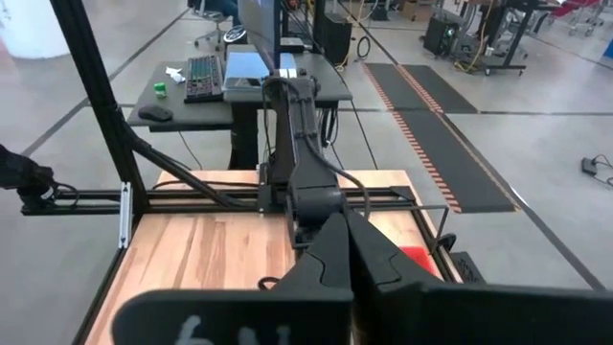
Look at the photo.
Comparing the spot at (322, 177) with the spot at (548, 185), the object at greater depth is the spot at (548, 185).
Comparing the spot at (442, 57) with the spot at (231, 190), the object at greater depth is the spot at (442, 57).
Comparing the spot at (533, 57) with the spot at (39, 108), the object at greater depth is the spot at (533, 57).
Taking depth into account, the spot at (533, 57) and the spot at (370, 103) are 3.99 m apart.
